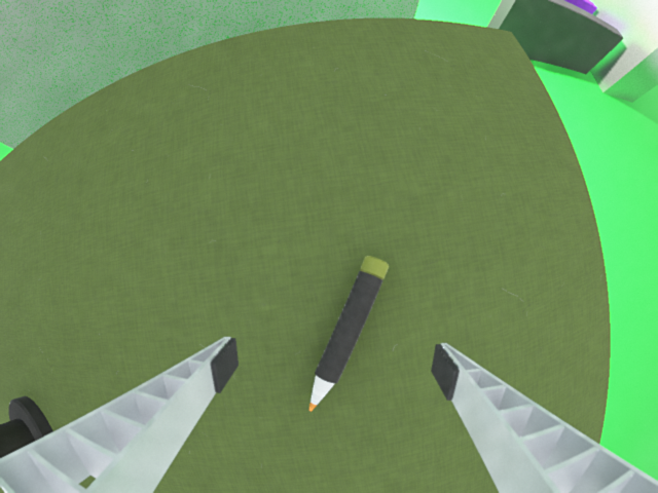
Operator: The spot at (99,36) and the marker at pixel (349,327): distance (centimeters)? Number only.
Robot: 61.3
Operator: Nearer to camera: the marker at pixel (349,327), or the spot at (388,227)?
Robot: marker at pixel (349,327)
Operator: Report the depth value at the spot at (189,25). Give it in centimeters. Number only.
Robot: 35.2
